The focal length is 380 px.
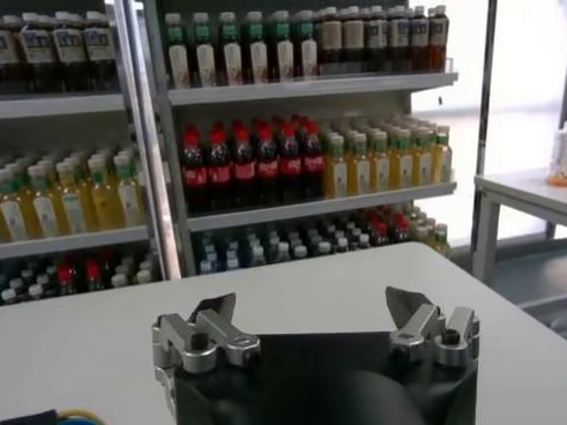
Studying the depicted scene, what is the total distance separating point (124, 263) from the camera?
4.035 ft

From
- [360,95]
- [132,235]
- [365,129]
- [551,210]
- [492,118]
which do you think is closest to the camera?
[551,210]

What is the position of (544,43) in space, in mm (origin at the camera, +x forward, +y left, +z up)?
(1856, -1316, 853)

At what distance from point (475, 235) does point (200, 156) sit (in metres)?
0.897

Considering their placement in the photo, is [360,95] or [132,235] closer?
[132,235]

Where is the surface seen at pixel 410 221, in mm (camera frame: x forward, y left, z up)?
(1333, -451, -31)

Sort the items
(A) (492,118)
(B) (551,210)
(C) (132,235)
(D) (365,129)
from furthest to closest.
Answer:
1. (A) (492,118)
2. (D) (365,129)
3. (C) (132,235)
4. (B) (551,210)

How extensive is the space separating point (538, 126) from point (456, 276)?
6.258 ft

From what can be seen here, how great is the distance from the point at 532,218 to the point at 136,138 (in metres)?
2.244

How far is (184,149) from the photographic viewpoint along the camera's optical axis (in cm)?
110.9

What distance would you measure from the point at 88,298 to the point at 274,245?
0.696 meters

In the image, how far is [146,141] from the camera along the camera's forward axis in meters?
0.934

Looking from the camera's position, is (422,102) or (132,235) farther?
(422,102)

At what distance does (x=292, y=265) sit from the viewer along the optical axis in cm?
63.6

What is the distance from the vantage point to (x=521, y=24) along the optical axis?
179.3cm

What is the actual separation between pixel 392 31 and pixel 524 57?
1.164 metres

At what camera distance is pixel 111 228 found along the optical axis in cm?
110.1

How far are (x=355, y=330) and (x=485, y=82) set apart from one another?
96.5cm

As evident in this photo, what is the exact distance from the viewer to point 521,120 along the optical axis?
6.427 ft

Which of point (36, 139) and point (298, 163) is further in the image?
point (36, 139)

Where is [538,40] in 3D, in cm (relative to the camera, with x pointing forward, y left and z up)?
(184.3, -127.7, 85.8)

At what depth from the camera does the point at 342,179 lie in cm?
119.1

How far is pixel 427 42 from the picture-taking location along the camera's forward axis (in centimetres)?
116.5
